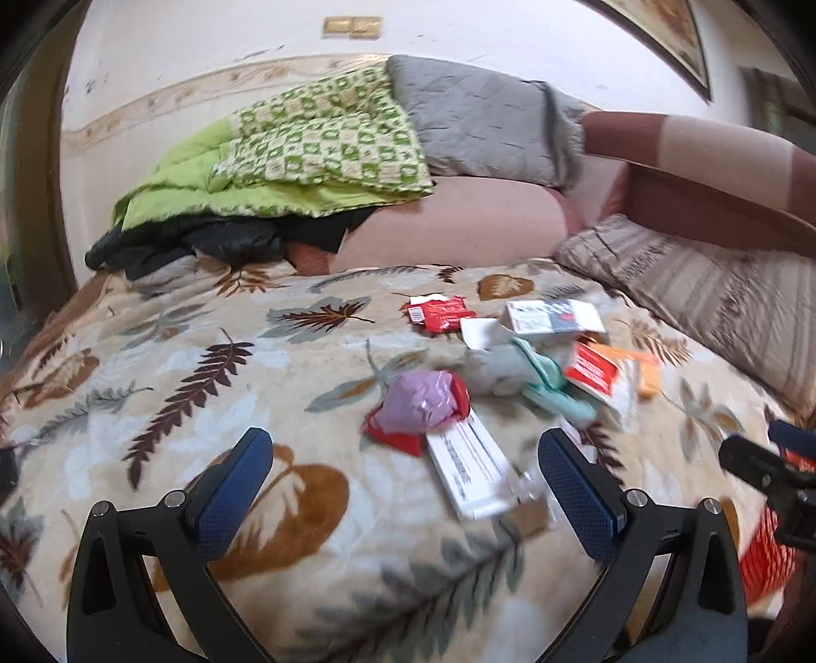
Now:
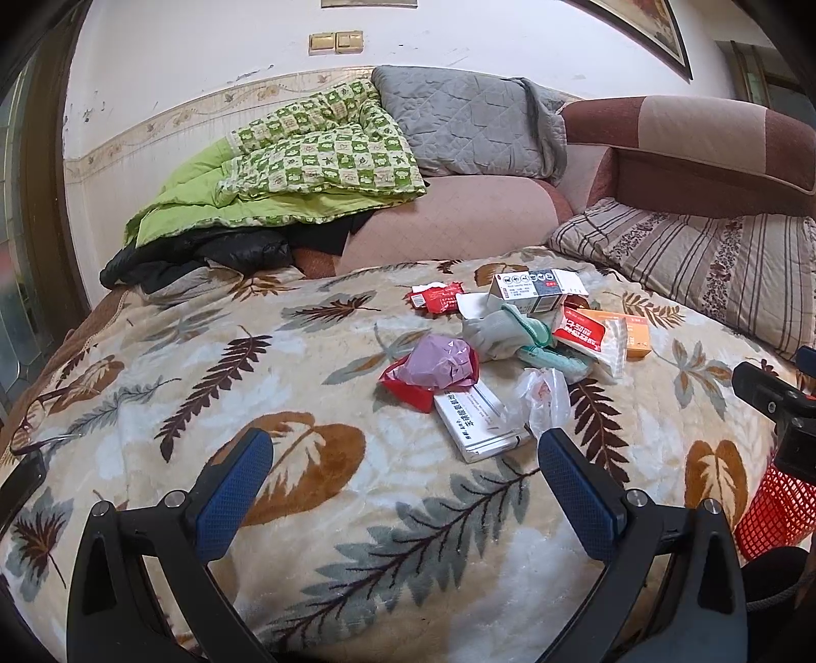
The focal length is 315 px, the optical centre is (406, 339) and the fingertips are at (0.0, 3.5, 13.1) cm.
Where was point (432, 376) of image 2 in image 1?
[427, 414]
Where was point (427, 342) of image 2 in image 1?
[424, 372]
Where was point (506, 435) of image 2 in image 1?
[506, 495]
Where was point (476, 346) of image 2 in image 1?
[479, 381]
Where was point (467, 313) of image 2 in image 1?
[471, 342]
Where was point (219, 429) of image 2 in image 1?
[189, 457]
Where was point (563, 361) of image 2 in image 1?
[571, 405]
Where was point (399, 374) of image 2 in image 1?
[390, 406]
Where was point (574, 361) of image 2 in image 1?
[582, 404]
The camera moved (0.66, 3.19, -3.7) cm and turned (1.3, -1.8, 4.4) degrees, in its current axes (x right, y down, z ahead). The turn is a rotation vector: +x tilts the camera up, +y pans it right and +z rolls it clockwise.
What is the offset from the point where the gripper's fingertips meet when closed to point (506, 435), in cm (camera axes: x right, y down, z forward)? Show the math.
Same point in image 1: (506, 495)
Lens distortion: too large to triangulate
Depth by eye ~ 21.4 cm
Right of the camera ~ 7.3 cm
Down from the camera ~ 7.0 cm
From the fingertips = (right, down, depth) - fingertips = (7.3, 7.0, 21.4) - (0.0, 3.5, 13.1) = (7.3, 3.5, 8.3) cm
Would the fingertips close on that exact spot? no
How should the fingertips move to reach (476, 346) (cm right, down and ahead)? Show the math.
Same point in image 1: (479, 381)
Lens distortion: small
Without the rotation = (479, 381) rotated by (-1.3, 1.8, -4.4) degrees = (493, 382)
Parallax in y = 382 - 346 = 36 px
Pixels from centre = 382 - 339 = 43 px
Depth = (focal length * move down - pixels from centre * move ahead) / parallax = (315 * 3.19 - 43 * (-3.7)) / 36 = (1004.85 - (-159.1)) / 36 = 1163.95 / 36 = 32.3 cm
Right of the camera = (x - centre x) * depth / focal length = (476 - 406) * 32.3 / 315 = 7.2 cm
Down from the camera = (y - centre y) * depth / focal length = (346 - 339) * 32.3 / 315 = 0.7 cm
From the fingertips = (right, down, depth) - fingertips = (7.2, 0.7, 32.3) - (0.0, 3.5, 13.1) = (7.2, -2.8, 19.2) cm
Would the fingertips close on that exact spot? no
